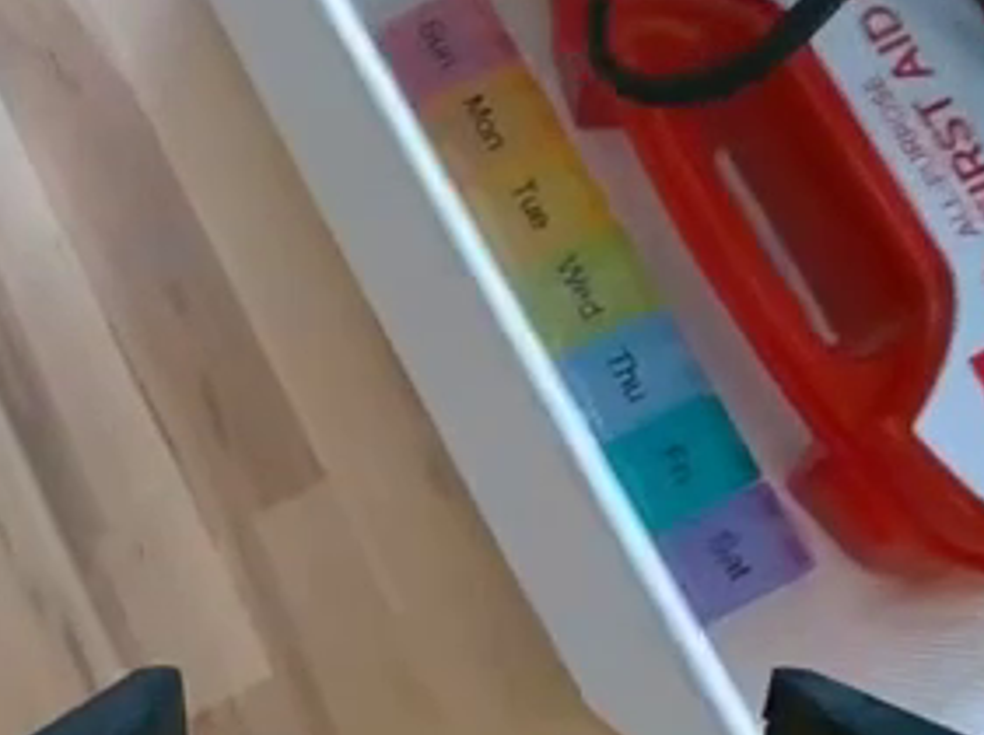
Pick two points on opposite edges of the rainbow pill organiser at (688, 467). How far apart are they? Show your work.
True span ≈ 22.5 cm
Edge pixels: (421, 7), (760, 596)
Span in pixels = √((760 − 421)² + (596 − 7)²) = 680 px
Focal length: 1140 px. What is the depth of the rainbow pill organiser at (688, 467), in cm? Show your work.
Depth = focal length × true span ÷ span in pixels = 1140 × 22.5 ÷ 680 = 37.7 cm
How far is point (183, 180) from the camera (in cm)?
40.3
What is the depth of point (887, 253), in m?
0.31
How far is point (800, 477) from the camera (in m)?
0.35
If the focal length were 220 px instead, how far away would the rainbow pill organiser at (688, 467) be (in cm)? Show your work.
Depth = focal length × true span ÷ span in pixels = 220 × 22.5 ÷ 680 = 7.3 cm
